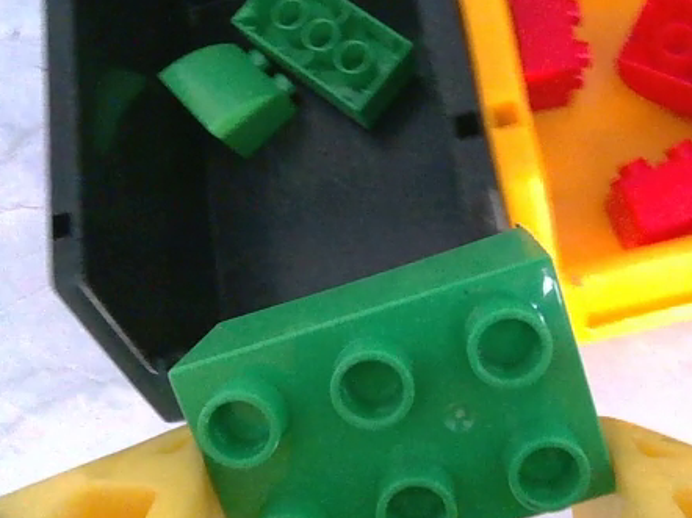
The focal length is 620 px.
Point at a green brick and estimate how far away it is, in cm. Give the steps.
Location: (406, 409)
Edges: (210, 473), (579, 355)
Apparent size = sqrt((579 - 210)**2 + (473 - 355)**2) = 387 px
Real size ~ 4.7 cm
Distance = focal length * real size / apparent size = 620 * 4.7 / 387 = 7.5 cm
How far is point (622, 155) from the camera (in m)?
0.221
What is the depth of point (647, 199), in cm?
18.4
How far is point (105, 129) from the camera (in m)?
0.184
